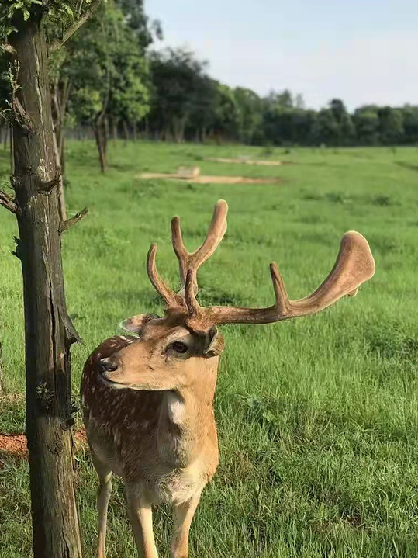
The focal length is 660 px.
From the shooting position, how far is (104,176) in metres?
27.1

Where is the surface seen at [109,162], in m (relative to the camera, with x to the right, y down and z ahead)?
(-5.29, -6.19, 35.42)

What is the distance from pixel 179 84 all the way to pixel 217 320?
5791 centimetres

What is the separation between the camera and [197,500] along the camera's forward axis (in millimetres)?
2987

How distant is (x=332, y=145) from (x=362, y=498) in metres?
75.9

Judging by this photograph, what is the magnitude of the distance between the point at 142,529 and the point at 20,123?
5.82 feet

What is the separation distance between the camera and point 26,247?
8.42 ft

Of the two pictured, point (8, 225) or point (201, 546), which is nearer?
point (201, 546)

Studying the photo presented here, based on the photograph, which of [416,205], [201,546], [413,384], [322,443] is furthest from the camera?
[416,205]

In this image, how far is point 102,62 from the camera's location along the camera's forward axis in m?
18.9

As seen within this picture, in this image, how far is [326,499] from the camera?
392 cm

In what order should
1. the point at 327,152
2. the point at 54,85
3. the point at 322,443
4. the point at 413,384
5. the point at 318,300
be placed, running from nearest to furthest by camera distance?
the point at 318,300
the point at 322,443
the point at 413,384
the point at 54,85
the point at 327,152

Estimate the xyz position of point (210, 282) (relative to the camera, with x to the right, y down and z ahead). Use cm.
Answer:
(2, 5, 848)

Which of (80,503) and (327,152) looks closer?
(80,503)

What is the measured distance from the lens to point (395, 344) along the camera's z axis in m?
6.39

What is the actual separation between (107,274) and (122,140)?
49414 mm

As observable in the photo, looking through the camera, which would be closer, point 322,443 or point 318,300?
point 318,300

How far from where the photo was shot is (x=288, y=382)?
540 centimetres

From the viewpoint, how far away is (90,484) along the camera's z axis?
13.4 ft

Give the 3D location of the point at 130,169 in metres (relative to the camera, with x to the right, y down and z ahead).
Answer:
(-3.90, -5.43, 33.06)

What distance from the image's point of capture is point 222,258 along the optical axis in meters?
10.9

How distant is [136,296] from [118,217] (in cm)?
730

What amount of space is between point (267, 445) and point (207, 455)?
1.61 metres
